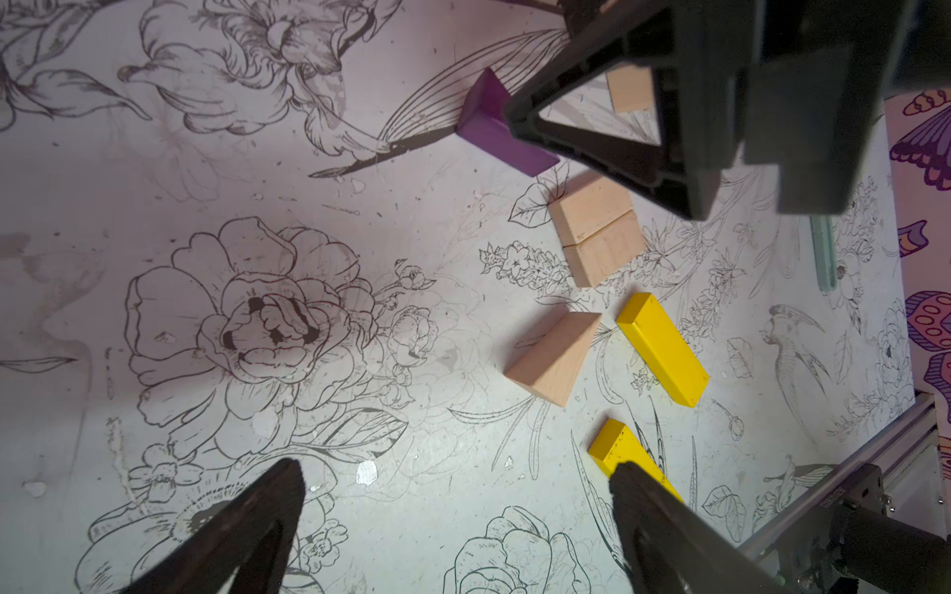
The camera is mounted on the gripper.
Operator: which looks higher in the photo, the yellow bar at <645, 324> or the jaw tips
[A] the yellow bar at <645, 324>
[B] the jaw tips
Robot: [A]
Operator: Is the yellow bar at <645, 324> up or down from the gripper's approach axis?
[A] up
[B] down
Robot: [B]
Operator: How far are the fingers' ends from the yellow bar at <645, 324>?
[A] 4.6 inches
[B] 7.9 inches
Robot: [B]
